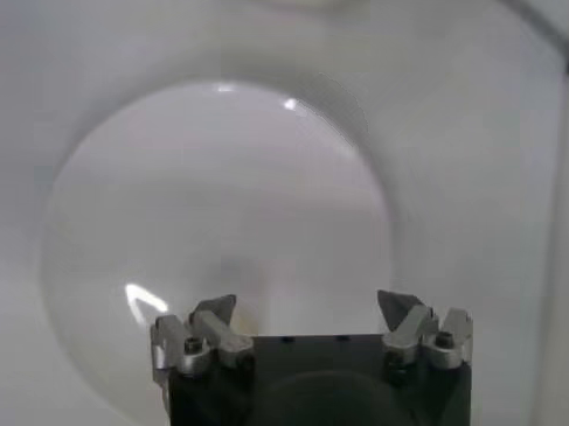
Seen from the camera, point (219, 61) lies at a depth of 39 centimetres.
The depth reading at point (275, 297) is 39 centimetres.
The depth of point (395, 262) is 40 centimetres.
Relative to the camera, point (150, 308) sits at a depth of 37 centimetres.
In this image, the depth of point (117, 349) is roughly 36 centimetres.
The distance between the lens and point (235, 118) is 38 centimetres.
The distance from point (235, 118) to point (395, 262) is 22 centimetres.
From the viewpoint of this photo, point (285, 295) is 39 centimetres away.
